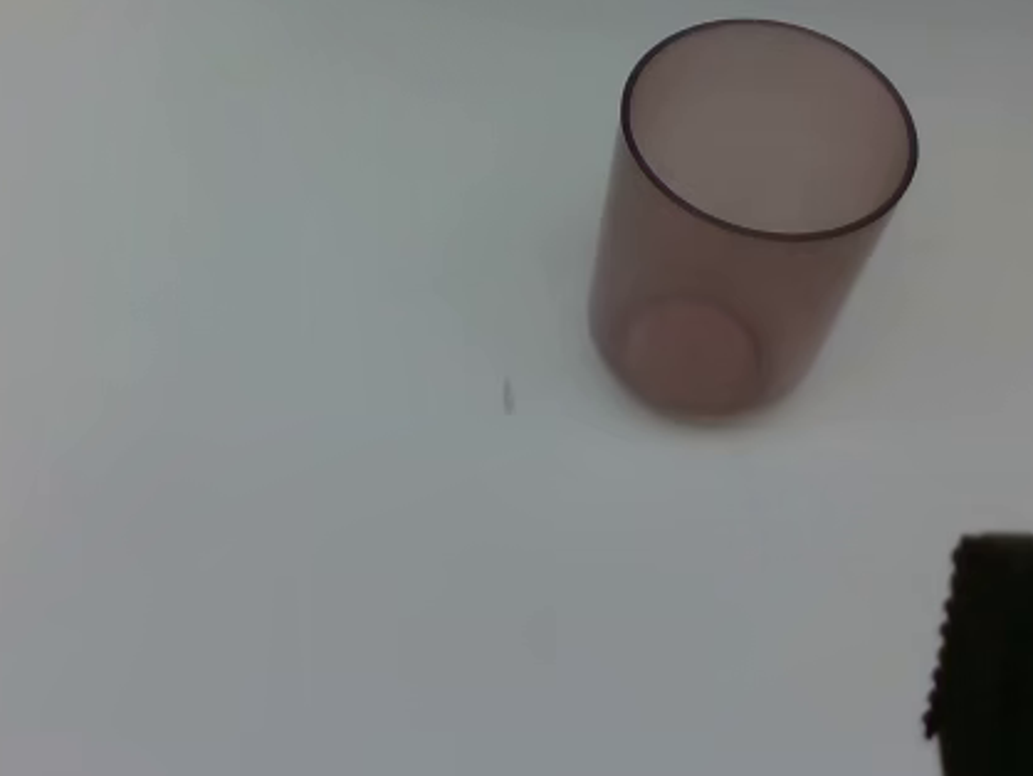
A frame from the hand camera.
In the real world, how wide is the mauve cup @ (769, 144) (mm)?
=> Maybe 64 mm.
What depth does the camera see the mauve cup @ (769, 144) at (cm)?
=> Estimated at 38.8 cm.
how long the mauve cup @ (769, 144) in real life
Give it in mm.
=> I'd say 103 mm.
